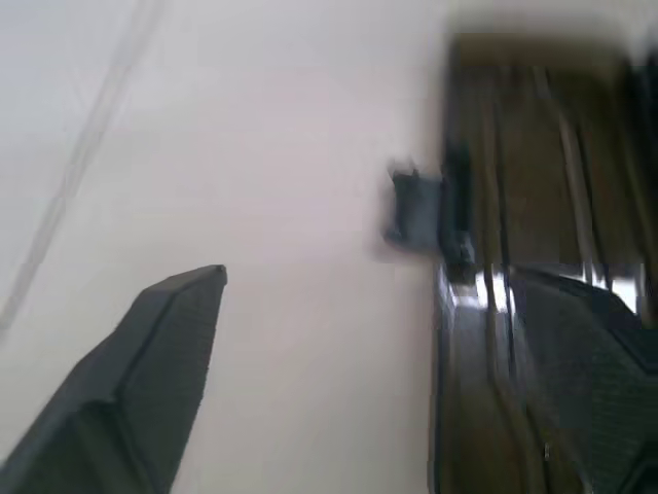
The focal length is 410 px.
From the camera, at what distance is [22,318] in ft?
0.455

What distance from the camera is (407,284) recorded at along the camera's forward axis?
0.133 m

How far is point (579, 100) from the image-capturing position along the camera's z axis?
0.535ft

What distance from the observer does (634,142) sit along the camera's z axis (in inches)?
6.04

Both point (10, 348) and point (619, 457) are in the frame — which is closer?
point (619, 457)

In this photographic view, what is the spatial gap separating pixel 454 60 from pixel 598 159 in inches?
2.81

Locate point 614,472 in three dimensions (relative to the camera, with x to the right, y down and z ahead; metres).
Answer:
(0.044, 0.035, 0.062)

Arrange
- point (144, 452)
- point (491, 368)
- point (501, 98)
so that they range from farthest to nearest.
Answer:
point (501, 98) > point (491, 368) > point (144, 452)

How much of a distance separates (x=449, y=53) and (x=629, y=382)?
0.158 metres

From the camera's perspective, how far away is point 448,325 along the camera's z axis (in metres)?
0.126

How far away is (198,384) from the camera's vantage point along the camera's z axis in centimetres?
8.0

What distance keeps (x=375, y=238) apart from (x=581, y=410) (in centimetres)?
8.3

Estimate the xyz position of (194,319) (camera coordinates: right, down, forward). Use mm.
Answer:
(-27, 14, 80)

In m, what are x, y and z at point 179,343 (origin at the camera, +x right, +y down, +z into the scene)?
(-0.027, 0.017, 0.073)

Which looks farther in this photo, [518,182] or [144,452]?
[518,182]

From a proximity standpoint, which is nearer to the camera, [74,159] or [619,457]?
[619,457]

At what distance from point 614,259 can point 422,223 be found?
2.54 inches

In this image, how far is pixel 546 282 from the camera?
0.086 metres

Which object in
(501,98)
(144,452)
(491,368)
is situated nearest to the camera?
(144,452)

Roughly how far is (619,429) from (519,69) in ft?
0.508

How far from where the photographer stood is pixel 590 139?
155 millimetres

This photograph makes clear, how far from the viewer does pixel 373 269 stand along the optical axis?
136 millimetres

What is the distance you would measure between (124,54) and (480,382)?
0.209 metres
